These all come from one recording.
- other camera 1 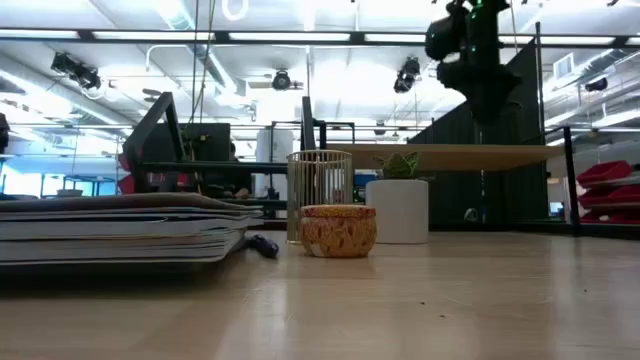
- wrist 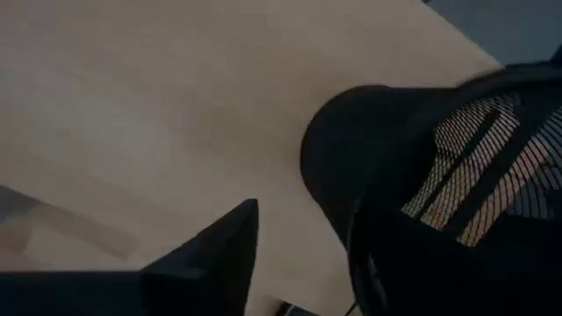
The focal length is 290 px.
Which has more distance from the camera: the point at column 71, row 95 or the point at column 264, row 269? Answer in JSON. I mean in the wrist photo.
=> {"result": "point at column 264, row 269"}
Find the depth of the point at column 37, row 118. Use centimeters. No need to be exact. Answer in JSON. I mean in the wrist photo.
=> {"result_cm": 14}
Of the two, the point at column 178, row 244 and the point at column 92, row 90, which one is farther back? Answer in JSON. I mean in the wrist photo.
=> {"result": "point at column 178, row 244"}
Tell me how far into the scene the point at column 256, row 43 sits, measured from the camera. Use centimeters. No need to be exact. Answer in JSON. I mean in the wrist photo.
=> {"result_cm": 14}
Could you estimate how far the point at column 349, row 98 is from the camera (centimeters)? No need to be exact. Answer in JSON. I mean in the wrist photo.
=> {"result_cm": 14}
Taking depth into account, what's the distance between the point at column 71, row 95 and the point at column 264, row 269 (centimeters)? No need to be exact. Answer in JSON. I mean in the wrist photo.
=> {"result_cm": 14}
